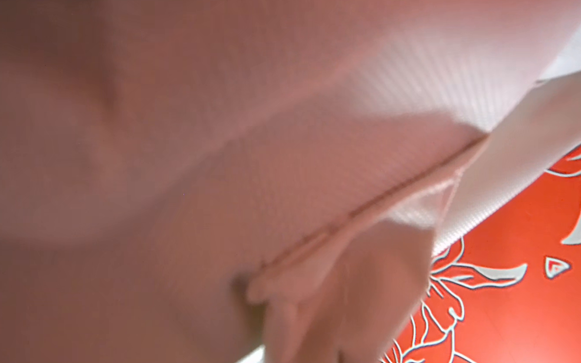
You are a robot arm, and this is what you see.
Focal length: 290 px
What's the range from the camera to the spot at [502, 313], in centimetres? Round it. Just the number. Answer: 56
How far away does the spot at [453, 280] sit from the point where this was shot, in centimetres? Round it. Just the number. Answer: 62
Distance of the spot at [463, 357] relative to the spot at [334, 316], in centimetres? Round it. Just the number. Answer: 72
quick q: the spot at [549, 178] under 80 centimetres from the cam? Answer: Yep
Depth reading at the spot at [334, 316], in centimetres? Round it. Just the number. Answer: 8
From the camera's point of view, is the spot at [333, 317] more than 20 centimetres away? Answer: Nope
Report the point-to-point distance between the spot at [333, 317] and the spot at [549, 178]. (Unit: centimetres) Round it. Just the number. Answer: 62
